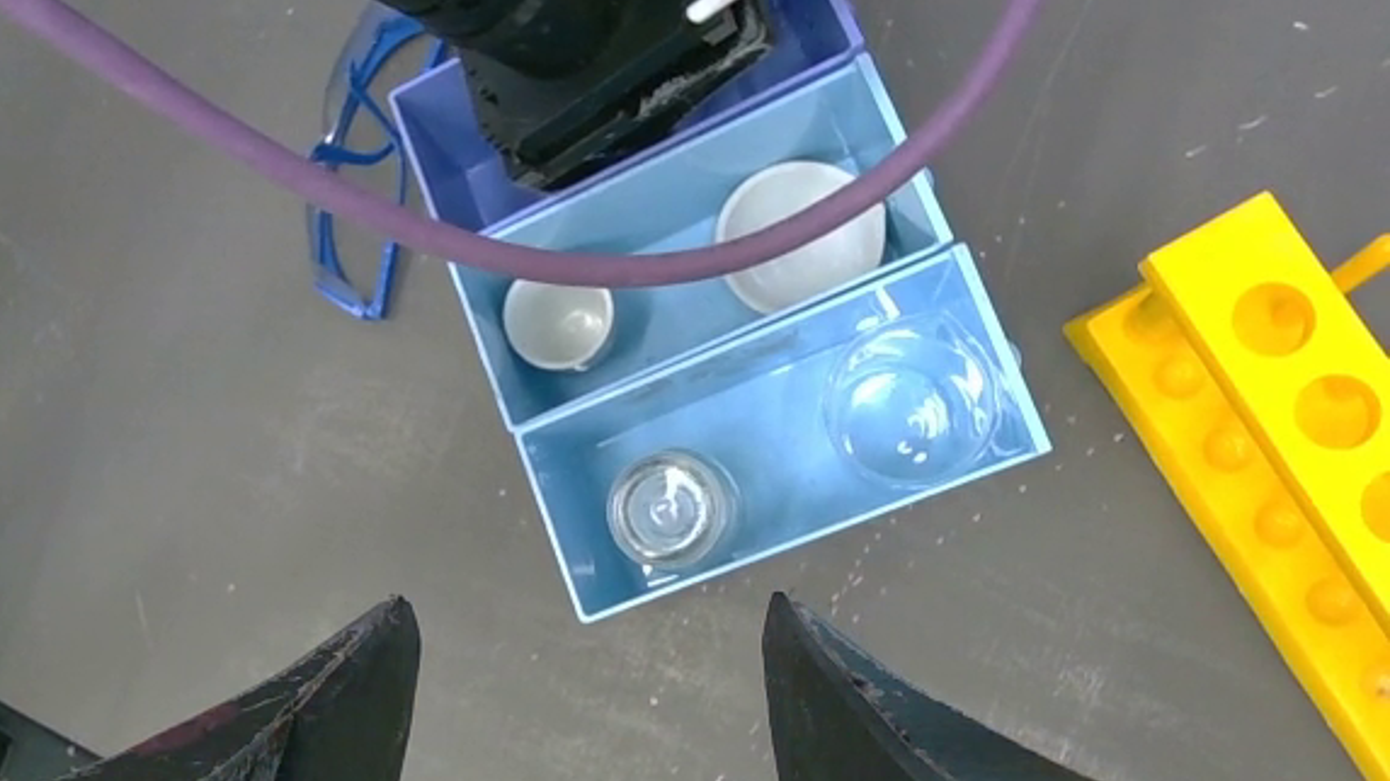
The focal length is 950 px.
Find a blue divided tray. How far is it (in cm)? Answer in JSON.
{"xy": [741, 406], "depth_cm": 40.3}
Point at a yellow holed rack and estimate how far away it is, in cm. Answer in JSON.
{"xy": [1240, 365], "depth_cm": 27.7}
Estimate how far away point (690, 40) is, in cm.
28.3
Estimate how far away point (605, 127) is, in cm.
31.8
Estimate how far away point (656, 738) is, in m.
0.40
